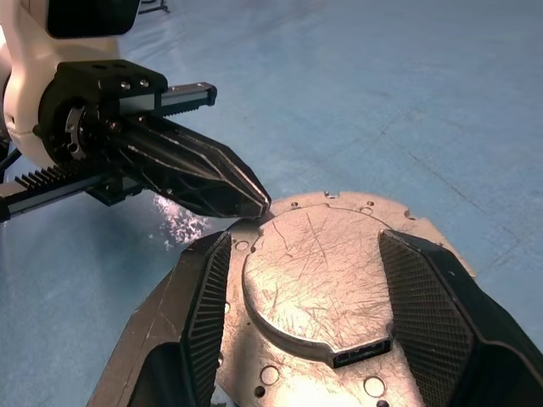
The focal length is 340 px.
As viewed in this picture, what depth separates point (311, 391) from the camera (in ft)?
0.295

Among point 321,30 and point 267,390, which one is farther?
point 321,30

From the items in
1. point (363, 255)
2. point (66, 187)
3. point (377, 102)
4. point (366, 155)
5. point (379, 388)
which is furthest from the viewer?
point (377, 102)

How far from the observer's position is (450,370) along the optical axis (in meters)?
0.066

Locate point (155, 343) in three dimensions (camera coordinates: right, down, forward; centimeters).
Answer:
(-2.0, 2.5, 6.0)

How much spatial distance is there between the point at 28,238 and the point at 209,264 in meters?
0.215

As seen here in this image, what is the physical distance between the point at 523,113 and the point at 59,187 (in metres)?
0.283

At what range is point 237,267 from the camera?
0.126 metres

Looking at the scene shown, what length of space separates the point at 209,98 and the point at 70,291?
135 mm

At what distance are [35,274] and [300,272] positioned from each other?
181mm

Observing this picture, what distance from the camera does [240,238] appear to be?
5.34 inches

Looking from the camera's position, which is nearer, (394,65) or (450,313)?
(450,313)

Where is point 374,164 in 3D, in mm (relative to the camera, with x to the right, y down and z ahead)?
(72, -27, 225)

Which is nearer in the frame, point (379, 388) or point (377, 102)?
point (379, 388)

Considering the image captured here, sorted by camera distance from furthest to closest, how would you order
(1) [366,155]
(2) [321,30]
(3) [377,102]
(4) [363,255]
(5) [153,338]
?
(2) [321,30] > (3) [377,102] > (1) [366,155] > (4) [363,255] > (5) [153,338]

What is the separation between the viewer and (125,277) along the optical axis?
0.188m

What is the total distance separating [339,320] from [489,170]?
0.156m

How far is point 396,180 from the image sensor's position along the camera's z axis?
21.0cm

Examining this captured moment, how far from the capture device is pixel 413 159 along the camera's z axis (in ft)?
0.722

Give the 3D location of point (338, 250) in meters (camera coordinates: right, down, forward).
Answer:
(0.024, 0.016, 0.115)

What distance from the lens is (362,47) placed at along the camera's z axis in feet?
1.191

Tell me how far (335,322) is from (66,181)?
0.375 ft

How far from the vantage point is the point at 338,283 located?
0.106m
